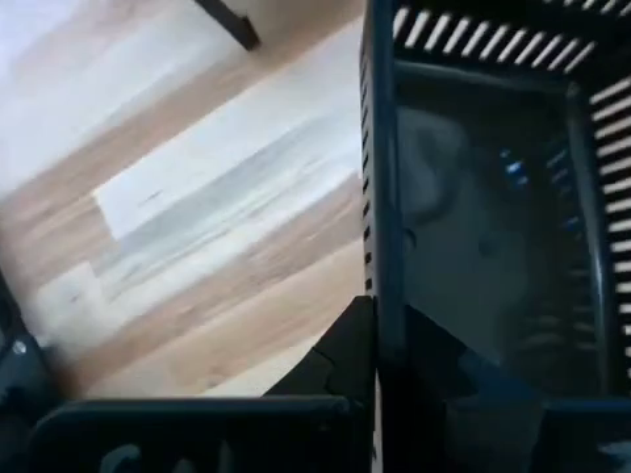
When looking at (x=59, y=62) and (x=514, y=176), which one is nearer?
(x=514, y=176)

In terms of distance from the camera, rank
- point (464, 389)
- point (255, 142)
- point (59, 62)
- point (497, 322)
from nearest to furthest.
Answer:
point (464, 389) → point (497, 322) → point (255, 142) → point (59, 62)

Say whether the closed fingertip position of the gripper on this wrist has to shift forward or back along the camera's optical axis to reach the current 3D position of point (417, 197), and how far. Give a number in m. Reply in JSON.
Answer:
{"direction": "forward", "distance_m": 0.043}

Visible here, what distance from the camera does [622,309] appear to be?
153 mm

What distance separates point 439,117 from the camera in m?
0.158

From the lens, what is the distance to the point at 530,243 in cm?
15.6

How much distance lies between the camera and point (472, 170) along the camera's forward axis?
157mm

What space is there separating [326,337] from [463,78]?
4.99 inches

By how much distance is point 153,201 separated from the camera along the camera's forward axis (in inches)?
12.81

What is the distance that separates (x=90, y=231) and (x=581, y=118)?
0.334 metres

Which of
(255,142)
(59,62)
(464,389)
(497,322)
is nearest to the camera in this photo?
(464,389)

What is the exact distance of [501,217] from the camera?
156 millimetres

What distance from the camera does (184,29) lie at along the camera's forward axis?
0.320 meters

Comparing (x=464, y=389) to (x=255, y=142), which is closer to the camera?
(x=464, y=389)

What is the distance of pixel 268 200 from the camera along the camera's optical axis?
0.999 ft

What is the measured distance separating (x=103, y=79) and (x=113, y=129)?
0.040 m

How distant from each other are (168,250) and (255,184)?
0.083 metres

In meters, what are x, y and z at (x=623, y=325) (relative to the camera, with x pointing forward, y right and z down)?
(0.152, 0.115, 0.033)

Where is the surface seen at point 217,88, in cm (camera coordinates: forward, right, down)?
(31.4, -7.1, -10.8)

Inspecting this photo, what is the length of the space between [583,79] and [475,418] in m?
0.170

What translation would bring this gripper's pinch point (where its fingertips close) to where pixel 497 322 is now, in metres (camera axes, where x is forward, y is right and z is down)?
(0.041, 0.050, 0.011)

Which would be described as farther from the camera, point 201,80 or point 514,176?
point 201,80

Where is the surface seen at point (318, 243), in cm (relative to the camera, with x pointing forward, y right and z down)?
(29.6, 0.3, 0.5)

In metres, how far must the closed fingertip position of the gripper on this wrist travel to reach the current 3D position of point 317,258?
0.188

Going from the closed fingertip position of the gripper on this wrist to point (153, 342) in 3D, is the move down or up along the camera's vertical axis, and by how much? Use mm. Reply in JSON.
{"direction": "down", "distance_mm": 60}

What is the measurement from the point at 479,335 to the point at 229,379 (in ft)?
0.700

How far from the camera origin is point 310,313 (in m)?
0.297
